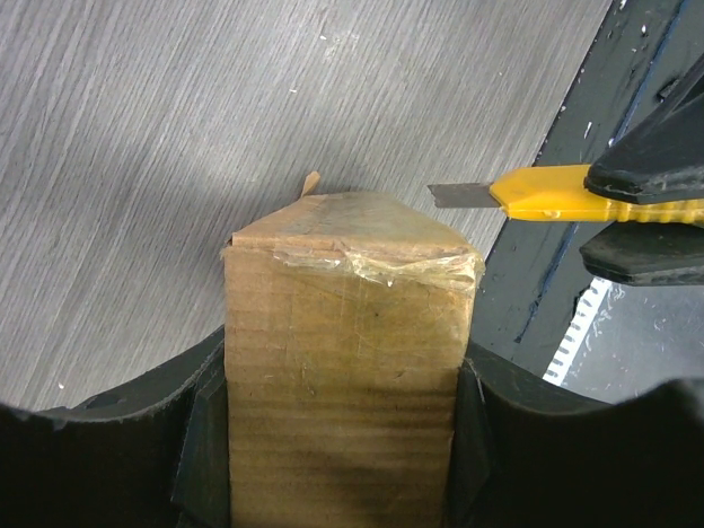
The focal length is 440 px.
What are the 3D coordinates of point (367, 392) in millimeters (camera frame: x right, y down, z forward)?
(3, 26, 91)

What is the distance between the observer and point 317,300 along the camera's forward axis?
8.7cm

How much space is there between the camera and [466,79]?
287mm

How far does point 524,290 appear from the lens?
0.338 meters

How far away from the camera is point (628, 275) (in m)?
0.100

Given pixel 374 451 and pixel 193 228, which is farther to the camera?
pixel 193 228

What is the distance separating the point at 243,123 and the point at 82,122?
0.078 metres

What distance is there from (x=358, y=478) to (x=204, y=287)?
7.10 inches

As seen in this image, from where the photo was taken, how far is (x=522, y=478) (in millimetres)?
61

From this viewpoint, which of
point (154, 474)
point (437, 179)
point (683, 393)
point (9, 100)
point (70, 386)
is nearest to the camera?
point (683, 393)

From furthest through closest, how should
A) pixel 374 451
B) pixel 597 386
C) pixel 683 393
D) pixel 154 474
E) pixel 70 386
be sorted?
pixel 597 386 > pixel 70 386 > pixel 374 451 > pixel 154 474 > pixel 683 393

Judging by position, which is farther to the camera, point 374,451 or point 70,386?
point 70,386

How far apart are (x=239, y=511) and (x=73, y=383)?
0.186m

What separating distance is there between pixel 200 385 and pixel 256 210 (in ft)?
0.591

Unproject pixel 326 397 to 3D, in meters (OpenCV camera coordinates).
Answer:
(-0.005, 0.028, 0.091)

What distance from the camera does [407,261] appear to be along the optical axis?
0.086 metres

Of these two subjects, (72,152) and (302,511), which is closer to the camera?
(302,511)

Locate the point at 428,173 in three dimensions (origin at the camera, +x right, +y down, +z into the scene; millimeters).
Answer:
(50, -59, 290)

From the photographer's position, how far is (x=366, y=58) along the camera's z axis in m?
0.260

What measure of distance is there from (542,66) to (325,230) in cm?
28.4

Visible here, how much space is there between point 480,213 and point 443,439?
0.239m

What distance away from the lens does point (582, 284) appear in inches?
14.11

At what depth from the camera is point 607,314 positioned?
0.377 m
